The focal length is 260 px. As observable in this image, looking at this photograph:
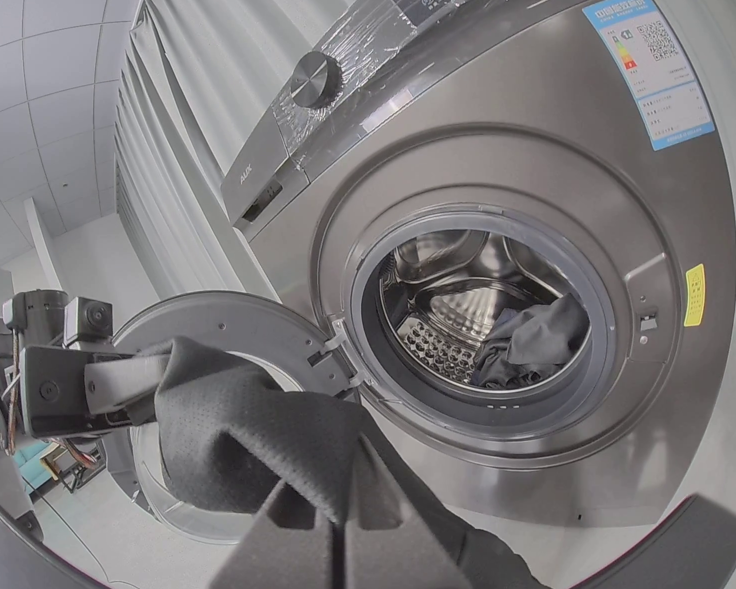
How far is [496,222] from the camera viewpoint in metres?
0.22

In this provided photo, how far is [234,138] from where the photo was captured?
1.00 metres

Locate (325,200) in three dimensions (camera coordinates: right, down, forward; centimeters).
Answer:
(-4.9, -11.3, 29.9)

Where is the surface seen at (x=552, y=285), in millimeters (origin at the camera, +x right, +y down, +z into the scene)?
(366, -17, 466)

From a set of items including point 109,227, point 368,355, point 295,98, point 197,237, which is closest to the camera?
point 295,98

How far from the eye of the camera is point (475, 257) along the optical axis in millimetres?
540

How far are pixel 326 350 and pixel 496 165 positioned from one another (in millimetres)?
337

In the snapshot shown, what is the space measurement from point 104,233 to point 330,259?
4524 mm

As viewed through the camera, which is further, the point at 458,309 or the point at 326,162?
the point at 458,309

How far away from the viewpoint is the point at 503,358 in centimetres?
41.9

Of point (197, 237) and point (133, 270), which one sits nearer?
point (197, 237)

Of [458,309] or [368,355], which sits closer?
[368,355]

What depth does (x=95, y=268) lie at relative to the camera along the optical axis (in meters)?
2.48

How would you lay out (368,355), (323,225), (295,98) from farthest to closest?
(368,355), (323,225), (295,98)

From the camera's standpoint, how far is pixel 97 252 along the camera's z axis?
2.52 meters

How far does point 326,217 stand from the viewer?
0.32 m

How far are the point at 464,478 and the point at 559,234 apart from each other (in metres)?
0.45

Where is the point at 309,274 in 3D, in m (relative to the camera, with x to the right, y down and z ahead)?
(-0.087, -0.030, 0.385)

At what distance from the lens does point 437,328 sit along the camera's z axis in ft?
2.19

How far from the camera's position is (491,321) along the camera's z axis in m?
0.58

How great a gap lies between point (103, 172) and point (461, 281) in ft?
13.11

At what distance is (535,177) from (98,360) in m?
0.34

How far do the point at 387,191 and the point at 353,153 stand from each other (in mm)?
53
